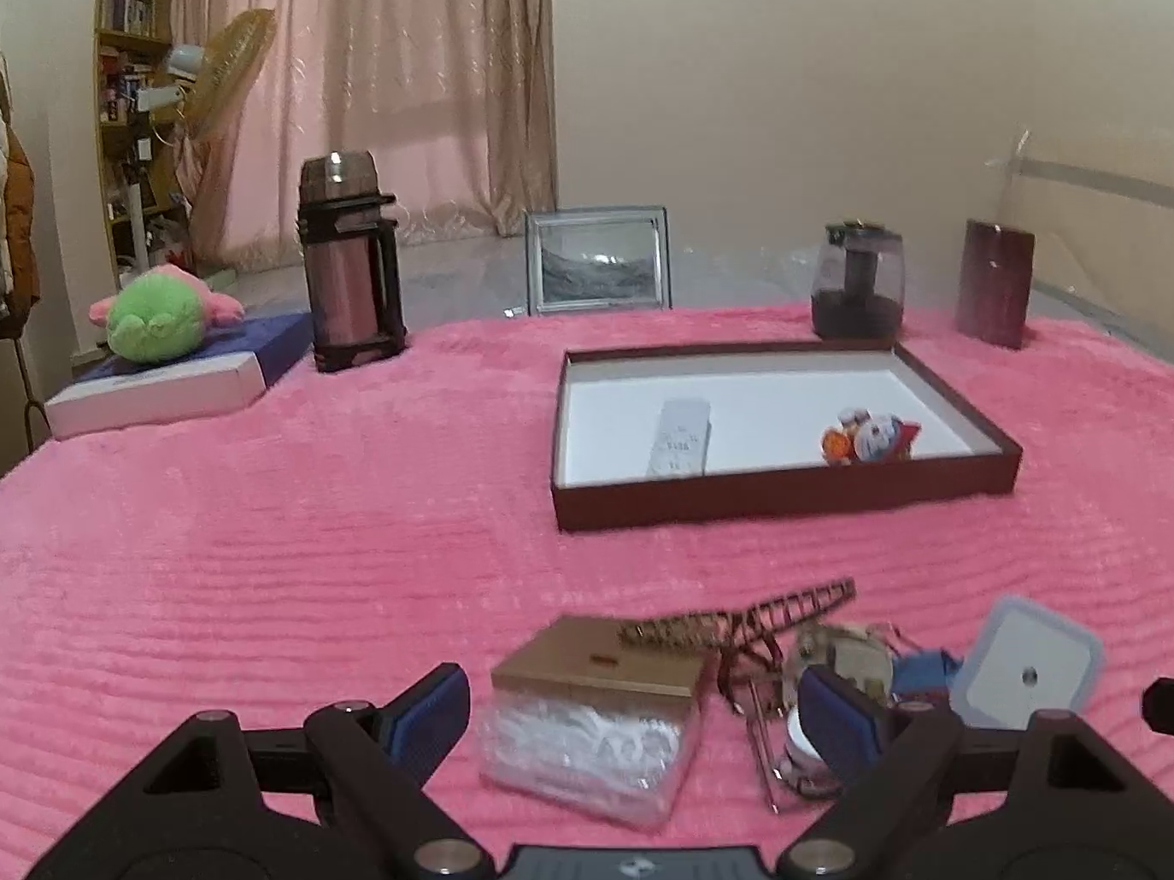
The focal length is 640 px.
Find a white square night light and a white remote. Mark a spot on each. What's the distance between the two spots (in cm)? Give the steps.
White square night light: at (1028, 674), depth ≈ 24.0 cm
White remote: at (677, 438), depth ≈ 48.3 cm
Offset in the image plane ≈ 19.4 cm
Depth offset = 48.3 - 24.0 = 24.3 cm
Distance = √(offset in the image plane² + depth offset²) = √(19.4² + 24.3²) = 31.1 cm
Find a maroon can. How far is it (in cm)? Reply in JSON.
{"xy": [995, 284], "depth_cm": 75.4}
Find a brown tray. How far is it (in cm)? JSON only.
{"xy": [780, 495], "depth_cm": 41.0}
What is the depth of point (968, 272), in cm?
79.0
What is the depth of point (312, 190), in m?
0.629
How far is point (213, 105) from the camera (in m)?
1.219
